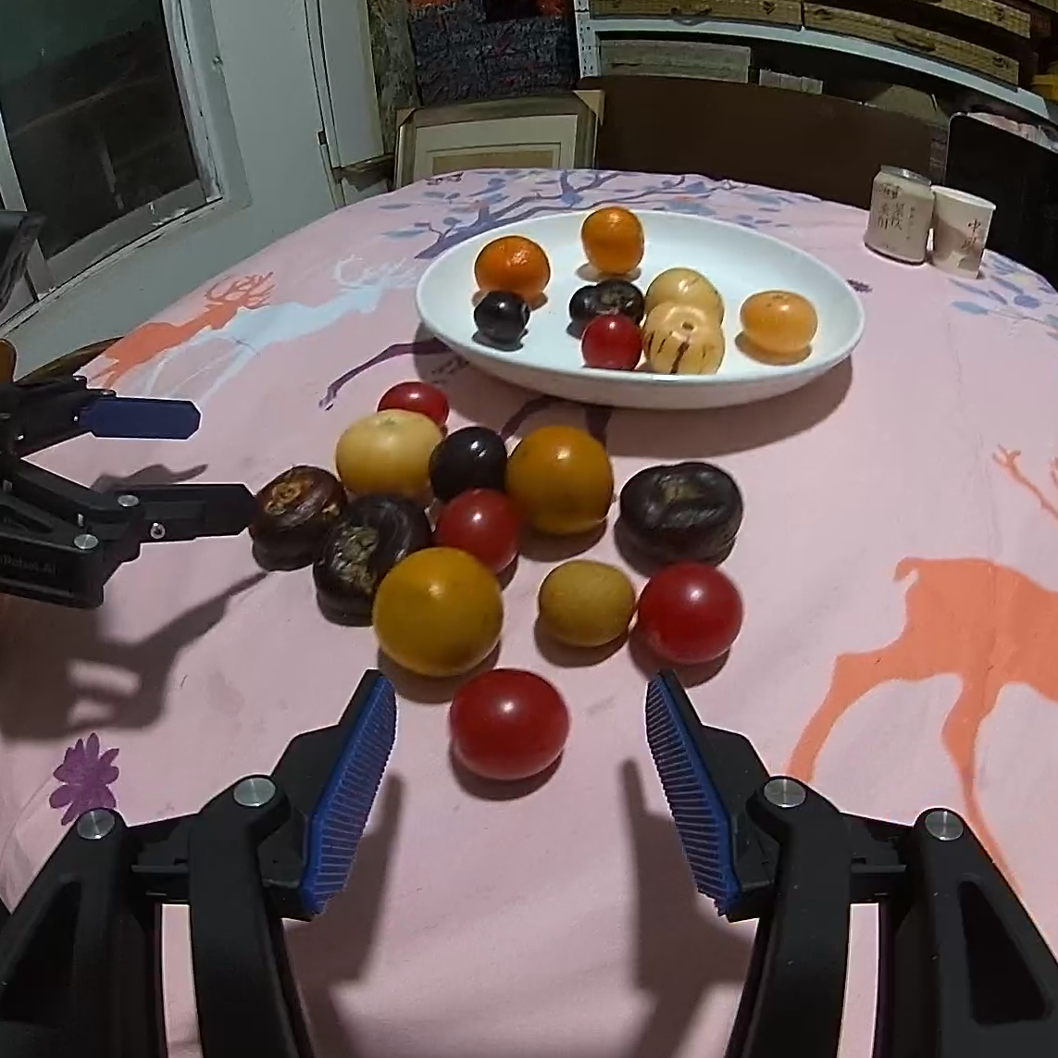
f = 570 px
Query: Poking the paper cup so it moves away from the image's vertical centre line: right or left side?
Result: left
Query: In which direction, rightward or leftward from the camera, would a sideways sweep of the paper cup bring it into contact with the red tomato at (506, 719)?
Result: leftward
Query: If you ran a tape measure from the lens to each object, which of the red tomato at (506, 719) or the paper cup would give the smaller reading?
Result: the red tomato
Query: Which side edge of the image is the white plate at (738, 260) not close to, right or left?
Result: left
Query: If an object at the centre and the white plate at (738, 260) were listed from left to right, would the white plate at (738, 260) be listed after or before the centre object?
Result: after
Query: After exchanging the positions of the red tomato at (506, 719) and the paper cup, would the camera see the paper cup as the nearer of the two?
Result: yes
